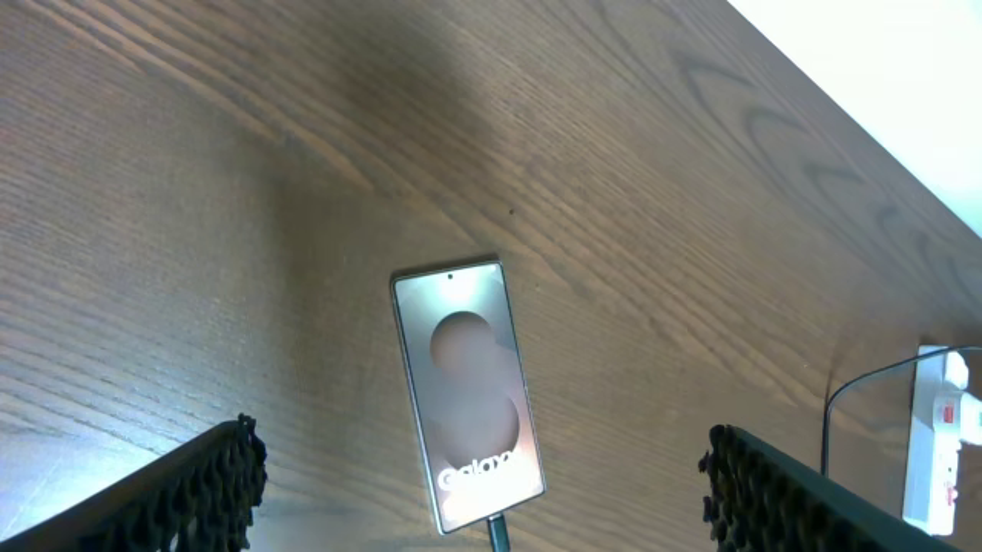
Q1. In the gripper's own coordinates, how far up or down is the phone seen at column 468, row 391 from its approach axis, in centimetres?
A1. Down: 13.6 centimetres

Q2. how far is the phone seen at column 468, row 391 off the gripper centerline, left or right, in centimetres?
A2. Left: 1.7 centimetres

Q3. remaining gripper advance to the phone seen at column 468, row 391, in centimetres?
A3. Approx. 18.6 centimetres

